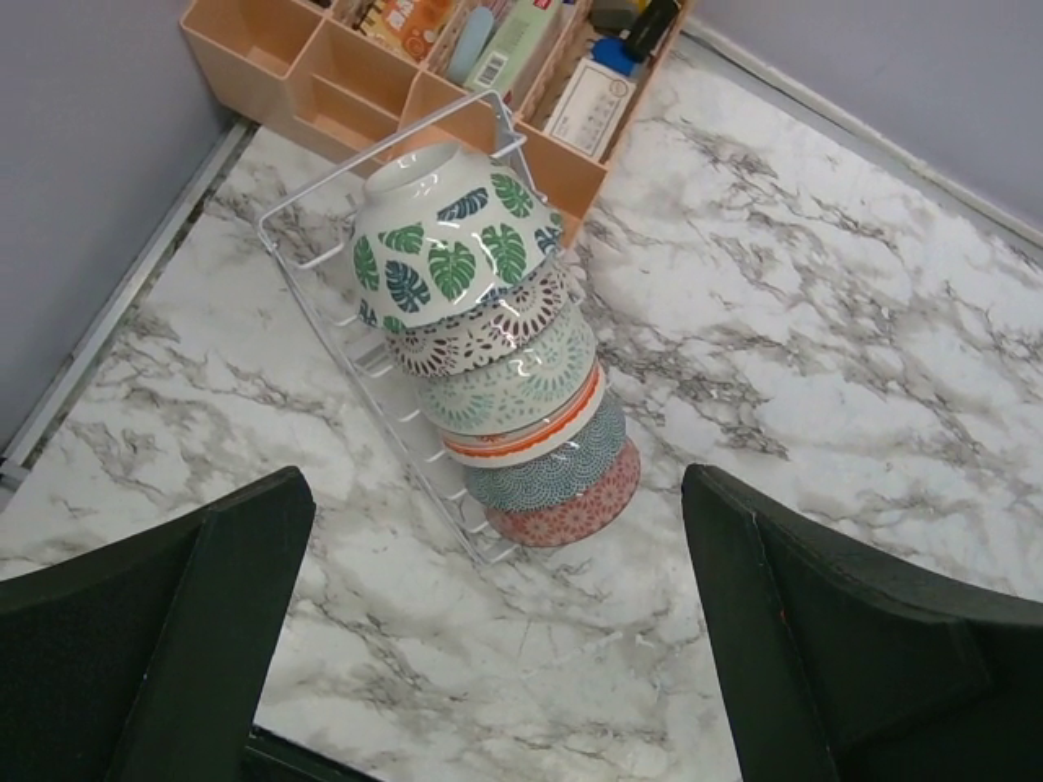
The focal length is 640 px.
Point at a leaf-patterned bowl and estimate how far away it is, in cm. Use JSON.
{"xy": [450, 228], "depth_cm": 29.0}
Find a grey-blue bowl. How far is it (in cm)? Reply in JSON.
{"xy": [563, 473], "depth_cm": 38.3}
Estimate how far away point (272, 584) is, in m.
0.127
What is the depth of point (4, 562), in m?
0.455
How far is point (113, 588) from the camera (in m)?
0.080
